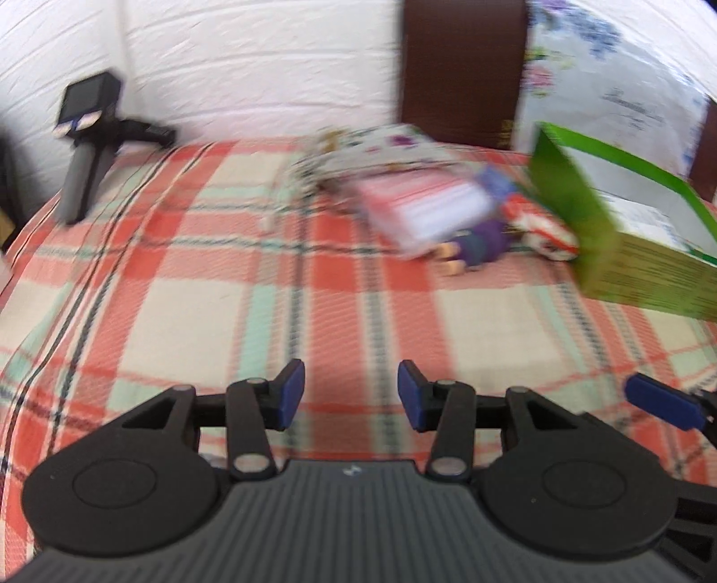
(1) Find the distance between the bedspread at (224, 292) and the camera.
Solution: Estimated at 0.210 m.
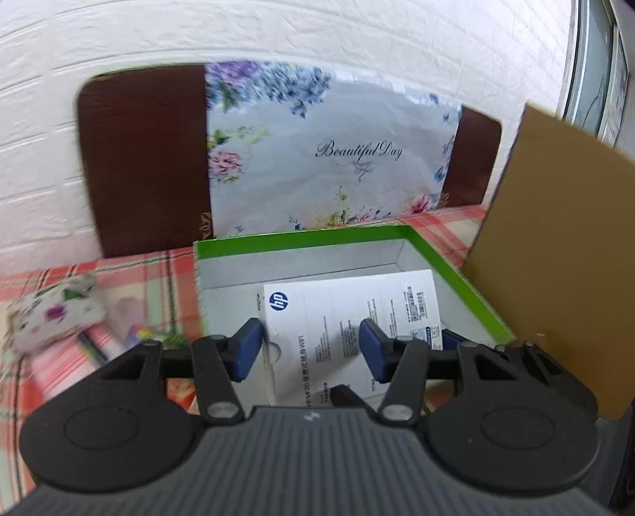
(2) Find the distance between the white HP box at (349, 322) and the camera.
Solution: Estimated at 0.156 m.
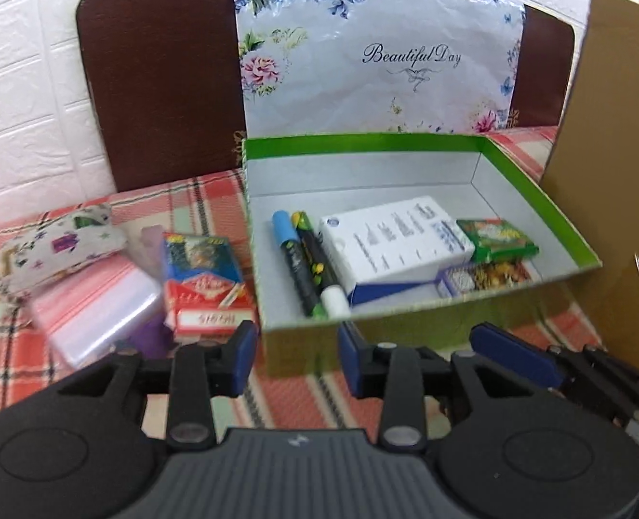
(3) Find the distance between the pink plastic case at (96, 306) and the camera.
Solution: Estimated at 0.222 m.
